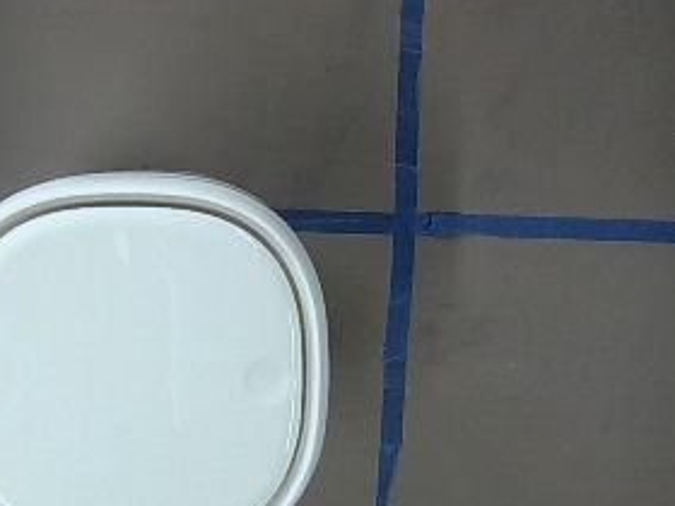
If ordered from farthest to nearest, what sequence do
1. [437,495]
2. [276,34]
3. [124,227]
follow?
[437,495] → [276,34] → [124,227]

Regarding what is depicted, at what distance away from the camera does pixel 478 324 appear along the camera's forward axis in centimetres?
50.7

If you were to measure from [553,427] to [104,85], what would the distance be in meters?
0.252

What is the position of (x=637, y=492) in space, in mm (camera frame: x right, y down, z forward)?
(135, 109, 525)

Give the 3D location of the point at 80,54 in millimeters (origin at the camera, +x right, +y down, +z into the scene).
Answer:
(-111, -86, 473)

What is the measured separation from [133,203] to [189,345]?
52 millimetres

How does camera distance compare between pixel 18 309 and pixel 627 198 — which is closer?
pixel 18 309

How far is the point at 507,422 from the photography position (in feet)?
1.688

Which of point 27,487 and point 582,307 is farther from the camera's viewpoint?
point 582,307

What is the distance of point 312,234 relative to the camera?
49.4 centimetres

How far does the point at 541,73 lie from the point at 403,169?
0.238 feet

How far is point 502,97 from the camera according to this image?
0.495 metres

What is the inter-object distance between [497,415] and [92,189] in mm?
236

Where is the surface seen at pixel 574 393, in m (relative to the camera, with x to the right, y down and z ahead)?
(0.106, 0.063, 0.516)

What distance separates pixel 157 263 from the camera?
1.208ft

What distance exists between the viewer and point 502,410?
51.4 centimetres

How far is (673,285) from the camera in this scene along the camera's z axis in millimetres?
513

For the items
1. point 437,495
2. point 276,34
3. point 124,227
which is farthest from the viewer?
point 437,495

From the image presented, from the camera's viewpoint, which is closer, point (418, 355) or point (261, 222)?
point (261, 222)

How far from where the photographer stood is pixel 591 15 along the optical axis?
0.494 metres

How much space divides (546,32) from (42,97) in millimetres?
220

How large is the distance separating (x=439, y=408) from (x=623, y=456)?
0.284 feet

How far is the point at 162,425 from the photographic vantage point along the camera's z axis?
379 mm
